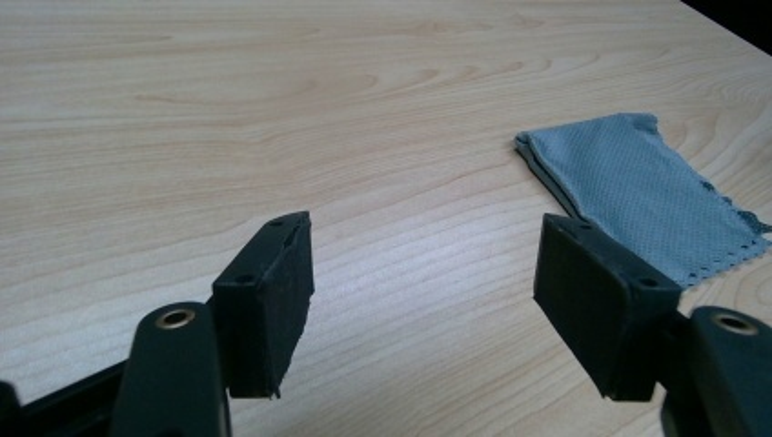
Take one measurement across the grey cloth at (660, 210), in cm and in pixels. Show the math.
Physical size ~ 12.0 cm
Edge pixels: (569, 124), (721, 269)
Apparent size = sqrt((721 - 569)**2 + (269 - 124)**2) = 210 px
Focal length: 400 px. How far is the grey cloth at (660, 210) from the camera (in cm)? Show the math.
Depth = focal length * physical size / apparent size = 400 * 12.0 / 210 = 22.9 cm
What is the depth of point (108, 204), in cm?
16.6
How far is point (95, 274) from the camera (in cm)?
14.8
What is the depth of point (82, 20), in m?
0.238
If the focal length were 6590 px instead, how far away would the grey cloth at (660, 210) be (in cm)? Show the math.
Depth = focal length * physical size / apparent size = 6590 * 12.0 / 210 = 376.6 cm
